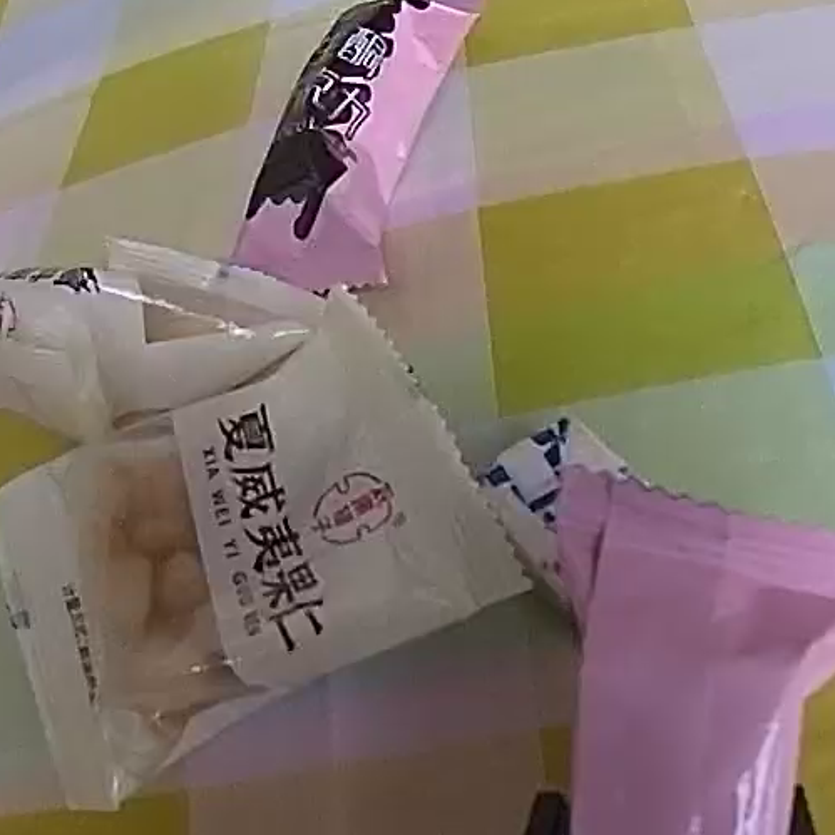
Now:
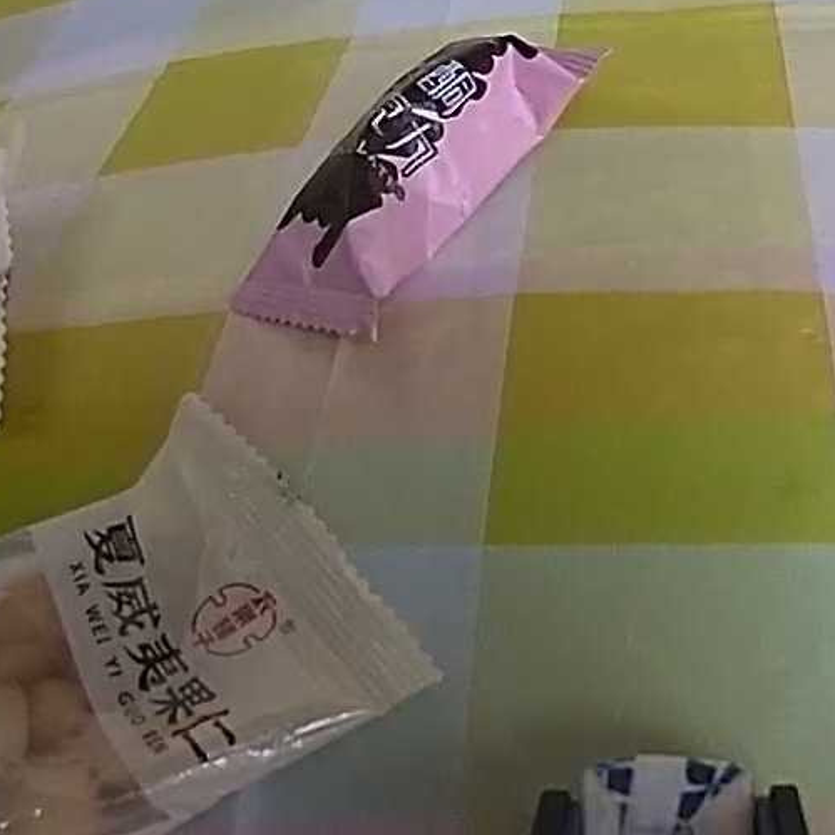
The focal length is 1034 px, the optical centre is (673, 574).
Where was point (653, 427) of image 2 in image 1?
[625, 294]
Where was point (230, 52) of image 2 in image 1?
[157, 56]
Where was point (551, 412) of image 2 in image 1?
[533, 299]
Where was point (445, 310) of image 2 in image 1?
[420, 235]
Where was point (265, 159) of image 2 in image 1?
[217, 143]
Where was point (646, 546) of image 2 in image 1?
[641, 391]
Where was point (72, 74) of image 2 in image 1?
[9, 107]
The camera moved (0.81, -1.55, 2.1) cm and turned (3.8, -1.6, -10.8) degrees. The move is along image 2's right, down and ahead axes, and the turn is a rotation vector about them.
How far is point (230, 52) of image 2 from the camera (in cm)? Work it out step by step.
Match in image 1: (157, 56)
Lens distortion: too large to triangulate
Depth by eye ≈ 24.1 cm
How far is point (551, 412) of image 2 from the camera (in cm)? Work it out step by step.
Match in image 1: (533, 299)
Lens distortion: too large to triangulate
Depth by eye ≈ 16.8 cm
